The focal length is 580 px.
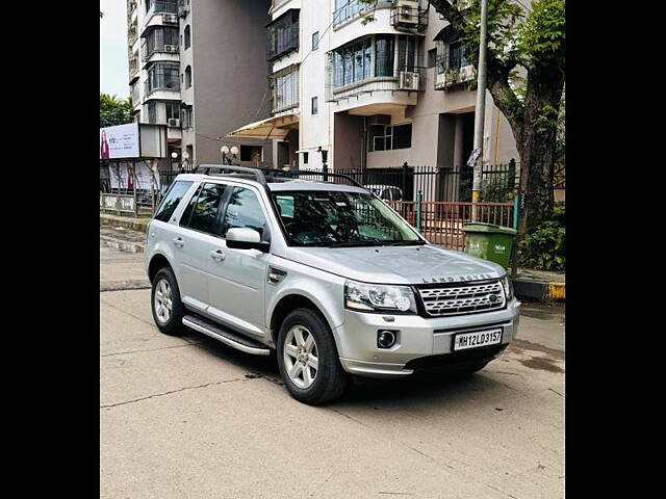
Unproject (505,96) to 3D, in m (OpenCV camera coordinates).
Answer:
(3.59, -3.20, 12.02)

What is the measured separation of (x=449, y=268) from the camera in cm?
454

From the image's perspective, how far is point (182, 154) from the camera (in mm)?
45188

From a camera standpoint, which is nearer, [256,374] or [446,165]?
[256,374]

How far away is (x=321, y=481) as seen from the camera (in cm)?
331

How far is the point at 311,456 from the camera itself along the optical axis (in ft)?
11.9

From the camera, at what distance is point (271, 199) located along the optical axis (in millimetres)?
5367

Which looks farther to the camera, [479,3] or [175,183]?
[479,3]

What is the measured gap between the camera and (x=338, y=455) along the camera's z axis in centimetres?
364

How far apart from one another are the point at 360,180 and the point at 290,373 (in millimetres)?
13439

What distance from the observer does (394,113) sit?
27391 mm

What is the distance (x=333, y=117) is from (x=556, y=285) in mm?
21594

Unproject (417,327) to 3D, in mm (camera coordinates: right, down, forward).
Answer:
(597, 553, 4062)

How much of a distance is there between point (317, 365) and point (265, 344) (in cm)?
81

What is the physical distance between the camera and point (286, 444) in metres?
3.79

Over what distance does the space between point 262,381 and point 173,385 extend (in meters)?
0.76

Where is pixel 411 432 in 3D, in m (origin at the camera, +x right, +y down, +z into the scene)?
(0.55, 1.28, 4.04)

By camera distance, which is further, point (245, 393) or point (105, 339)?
point (105, 339)

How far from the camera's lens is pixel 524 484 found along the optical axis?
3.34 meters

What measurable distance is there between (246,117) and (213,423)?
40.6 meters

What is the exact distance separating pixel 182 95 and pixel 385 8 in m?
24.9

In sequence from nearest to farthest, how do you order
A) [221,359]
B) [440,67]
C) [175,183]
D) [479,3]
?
[221,359], [175,183], [479,3], [440,67]

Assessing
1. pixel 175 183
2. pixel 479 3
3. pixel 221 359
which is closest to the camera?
pixel 221 359
